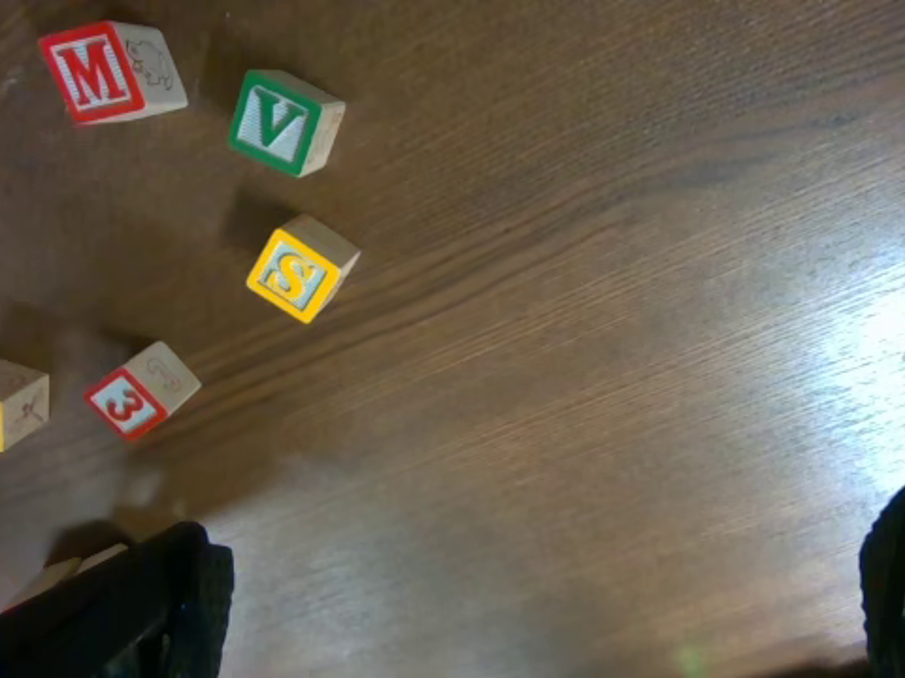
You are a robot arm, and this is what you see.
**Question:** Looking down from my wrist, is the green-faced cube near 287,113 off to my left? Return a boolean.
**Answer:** True

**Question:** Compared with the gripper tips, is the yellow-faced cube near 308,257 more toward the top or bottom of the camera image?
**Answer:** Top

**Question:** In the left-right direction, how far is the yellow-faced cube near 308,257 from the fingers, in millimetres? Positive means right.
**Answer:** -85

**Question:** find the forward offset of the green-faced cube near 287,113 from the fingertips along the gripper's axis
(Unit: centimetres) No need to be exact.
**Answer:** 17

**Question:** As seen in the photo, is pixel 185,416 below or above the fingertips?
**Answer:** Above

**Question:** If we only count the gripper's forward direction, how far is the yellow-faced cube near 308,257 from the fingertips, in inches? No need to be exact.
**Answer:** 7

